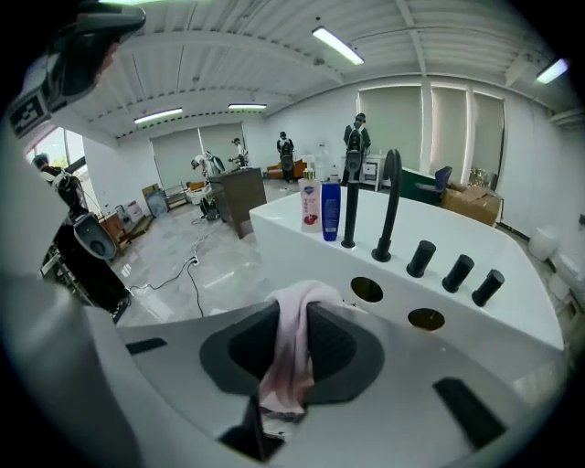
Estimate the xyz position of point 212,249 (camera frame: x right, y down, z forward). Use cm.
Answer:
(-101.5, 19.4, 153.2)

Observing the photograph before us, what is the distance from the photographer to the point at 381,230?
1.516 feet

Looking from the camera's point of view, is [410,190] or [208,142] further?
[208,142]

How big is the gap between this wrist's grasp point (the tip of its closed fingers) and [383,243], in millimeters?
328

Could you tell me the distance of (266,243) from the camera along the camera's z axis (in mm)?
760

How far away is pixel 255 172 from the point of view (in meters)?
1.469

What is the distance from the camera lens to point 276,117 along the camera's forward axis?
14.931 feet

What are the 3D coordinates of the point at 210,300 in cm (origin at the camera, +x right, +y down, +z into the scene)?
(-68.1, 53.1, 94.3)

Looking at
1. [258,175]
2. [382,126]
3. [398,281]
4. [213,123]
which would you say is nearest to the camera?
[398,281]

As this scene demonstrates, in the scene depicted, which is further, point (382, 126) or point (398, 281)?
point (382, 126)

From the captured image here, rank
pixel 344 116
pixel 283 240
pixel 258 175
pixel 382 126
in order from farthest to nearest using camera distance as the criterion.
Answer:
1. pixel 344 116
2. pixel 382 126
3. pixel 258 175
4. pixel 283 240

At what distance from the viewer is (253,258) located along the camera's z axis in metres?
1.350

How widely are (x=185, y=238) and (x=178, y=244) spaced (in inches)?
6.71

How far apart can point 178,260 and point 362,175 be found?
12.758 feet

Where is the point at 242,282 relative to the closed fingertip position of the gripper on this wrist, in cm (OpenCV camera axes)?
(-44.0, 35.9, 98.1)

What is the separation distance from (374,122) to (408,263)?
4107 millimetres

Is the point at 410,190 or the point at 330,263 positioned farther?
the point at 410,190

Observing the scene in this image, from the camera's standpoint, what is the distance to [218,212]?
2.279m

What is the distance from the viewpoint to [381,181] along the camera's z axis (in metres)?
3.004

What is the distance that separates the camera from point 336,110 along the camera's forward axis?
3040 millimetres

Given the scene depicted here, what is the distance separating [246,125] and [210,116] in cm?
146.0

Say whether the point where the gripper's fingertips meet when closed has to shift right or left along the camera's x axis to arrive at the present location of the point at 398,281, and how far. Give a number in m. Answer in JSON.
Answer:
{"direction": "right", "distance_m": 0.269}

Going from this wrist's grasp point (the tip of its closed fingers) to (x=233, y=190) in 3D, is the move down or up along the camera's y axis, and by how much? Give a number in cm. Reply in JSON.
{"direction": "up", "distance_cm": 52.8}

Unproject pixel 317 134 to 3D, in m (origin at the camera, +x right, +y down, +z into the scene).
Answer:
(0.703, -3.184, 3.835)

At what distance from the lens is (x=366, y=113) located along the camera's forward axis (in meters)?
2.649

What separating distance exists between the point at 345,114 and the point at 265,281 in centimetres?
443.0

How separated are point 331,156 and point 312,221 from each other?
4.318 m
